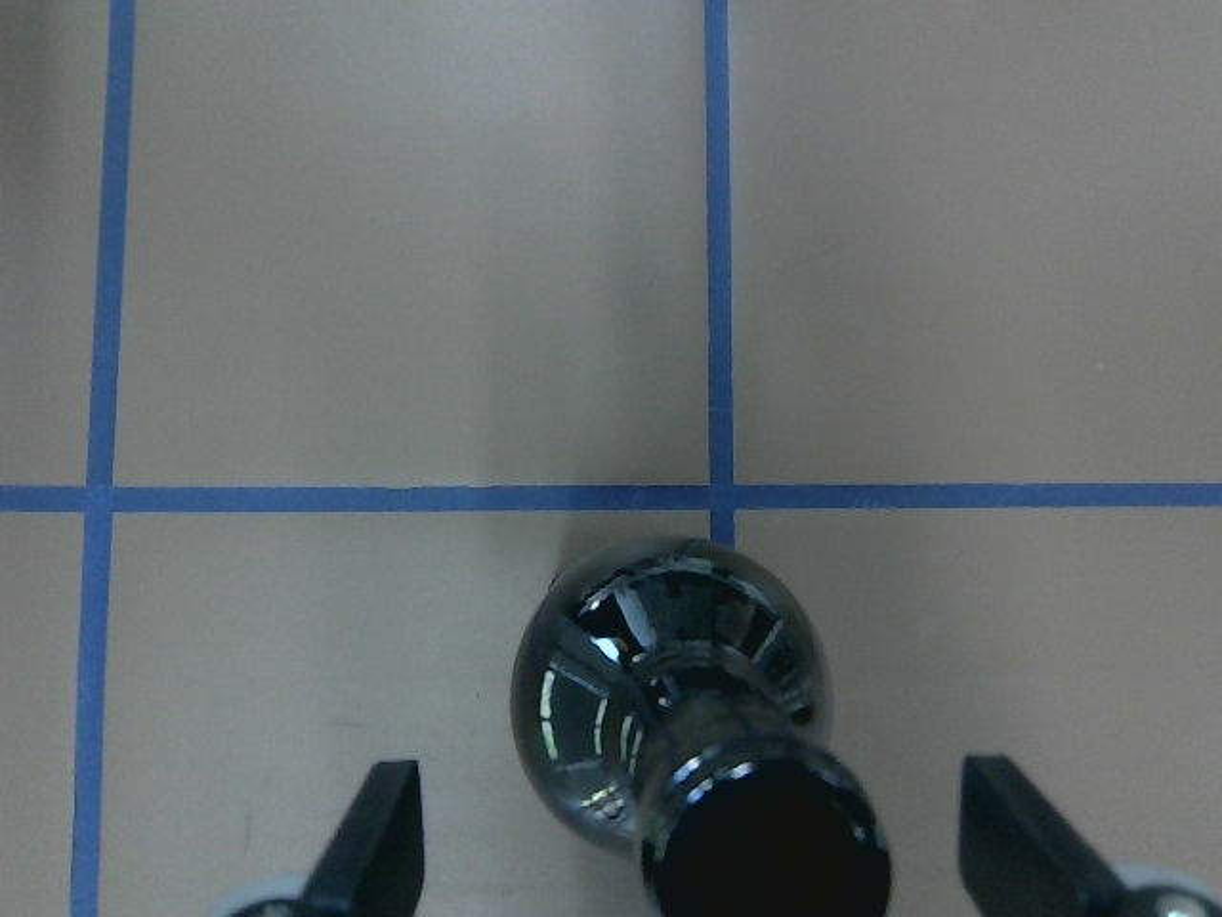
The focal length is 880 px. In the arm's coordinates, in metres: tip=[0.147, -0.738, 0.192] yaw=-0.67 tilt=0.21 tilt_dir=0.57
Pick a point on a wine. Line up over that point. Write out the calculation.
Wine: at (659, 686)
Spot straight below the gripper: (684, 778)
Error right in the image ≈ -0.005 m
Error up in the image ≈ 0.018 m
Image right, in the arm's axes = (cos(yaw), sin(yaw)) = (cos(-0.67), sin(-0.67)) = (0.784, -0.621)
Image up, in the arm's axes = (-sin(yaw), cos(yaw)) = (0.621, 0.784)
Move = error right · image right + error up · image up = -0.005 · (0.784, -0.621) + 0.018 · (0.621, 0.784) = (0.007, 0.017) m
Target = tip + move = (0.147, -0.738) + (0.007, 0.017) = (0.154, -0.721) m
Length of the move = √(0.007² + 0.017²) = 0.018 m
Lined up already (within 0.02 m)? 0.018 < 0.02, so yes
